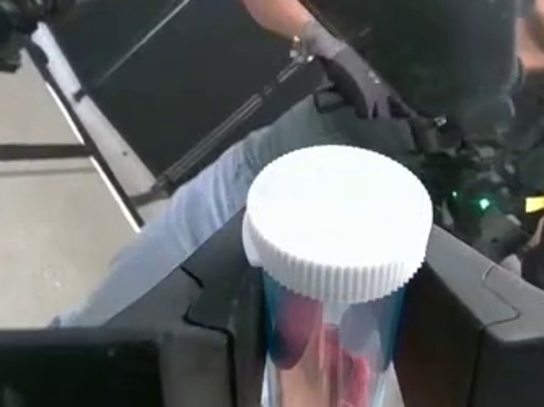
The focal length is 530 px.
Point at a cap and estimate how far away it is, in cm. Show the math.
Position in the image: (337, 223)
Edges: (245, 208), (427, 239)
Size in pixels = √((427 − 245)² + (239 − 208)²) = 185 px
Physical size ≈ 2.5 cm
Depth = focal length × physical size ÷ size in pixels = 530 × 2.5 ÷ 185 = 7.2 cm
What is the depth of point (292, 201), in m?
0.08
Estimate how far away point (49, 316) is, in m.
1.48
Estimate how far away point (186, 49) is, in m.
2.23
